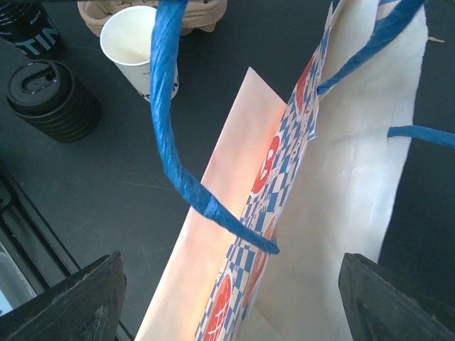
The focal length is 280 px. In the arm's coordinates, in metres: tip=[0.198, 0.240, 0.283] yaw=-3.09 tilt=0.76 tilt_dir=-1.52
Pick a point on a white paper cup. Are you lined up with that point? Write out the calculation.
White paper cup: at (135, 42)
Where the gripper would land if it went straight down: (231, 262)
Gap right in the image ≈ -0.129 m
Gap up in the image ≈ 0.282 m
Image right, in the arm's axes = (cos(yaw), sin(yaw)) = (cos(-3.09), sin(-3.09)) = (-0.999, -0.052)
Image up, in the arm's axes = (-sin(yaw), cos(yaw)) = (0.052, -0.999)
Move = gap right × image right + gap up × image up = -0.129 × (-0.999, -0.052) + 0.282 × (0.052, -0.999) = (0.144, -0.275) m
Target = tip + move = (0.198, 0.240) + (0.144, -0.275) = (0.342, -0.035) m
Distance to move = √(0.144² + (-0.275)²) = 0.310 m
Lined up (within 0.02 m)? 0.310 ≥ 0.02, so no
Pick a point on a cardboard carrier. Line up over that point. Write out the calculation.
Cardboard carrier: at (202, 13)
Where the gripper would land if it went straight down: (231, 262)
Gap right in the image ≈ -0.039 m
Gap up in the image ≈ 0.341 m
Image right, in the arm's axes = (cos(yaw), sin(yaw)) = (cos(-3.09), sin(-3.09)) = (-0.999, -0.052)
Image up, in the arm's axes = (-sin(yaw), cos(yaw)) = (0.052, -0.999)
Move = gap right × image right + gap up × image up = -0.039 × (-0.999, -0.052) + 0.341 × (0.052, -0.999) = (0.057, -0.339) m
Target = tip + move = (0.198, 0.240) + (0.057, -0.339) = (0.255, -0.099) m
Distance to move = √(0.057² + (-0.339)²) = 0.344 m
Already lined up (within 0.02 m)? 0.344 ≥ 0.02, so no
